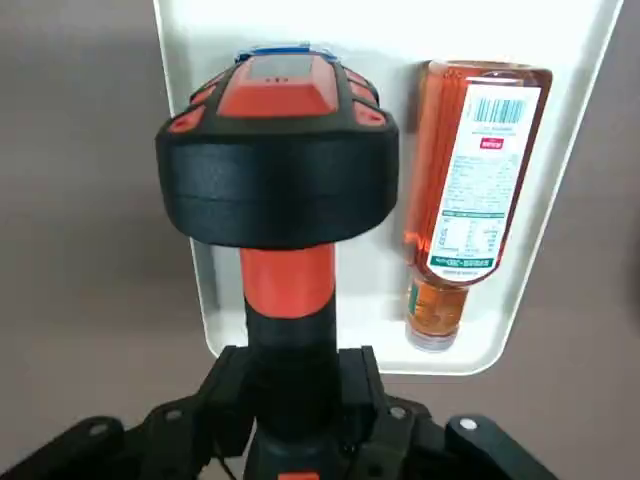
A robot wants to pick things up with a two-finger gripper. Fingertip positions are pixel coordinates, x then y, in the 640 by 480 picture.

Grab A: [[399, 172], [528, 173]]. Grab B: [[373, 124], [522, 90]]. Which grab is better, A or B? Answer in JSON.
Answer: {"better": "A", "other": "finger_hits_object"}

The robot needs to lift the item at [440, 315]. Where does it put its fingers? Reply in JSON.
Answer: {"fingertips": [[387, 230], [517, 208]]}

